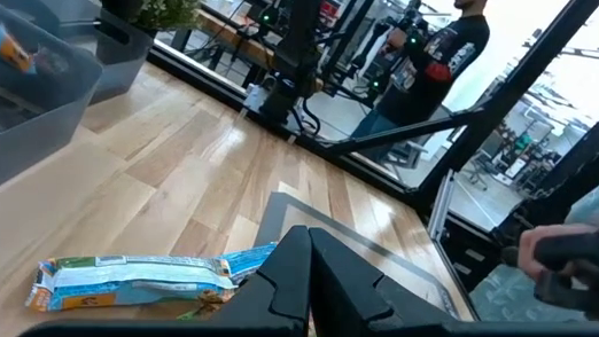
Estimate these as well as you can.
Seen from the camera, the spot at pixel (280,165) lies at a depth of 25.4 inches.
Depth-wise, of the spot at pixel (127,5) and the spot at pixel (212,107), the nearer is the spot at pixel (127,5).
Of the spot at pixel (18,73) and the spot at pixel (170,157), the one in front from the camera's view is the spot at pixel (18,73).
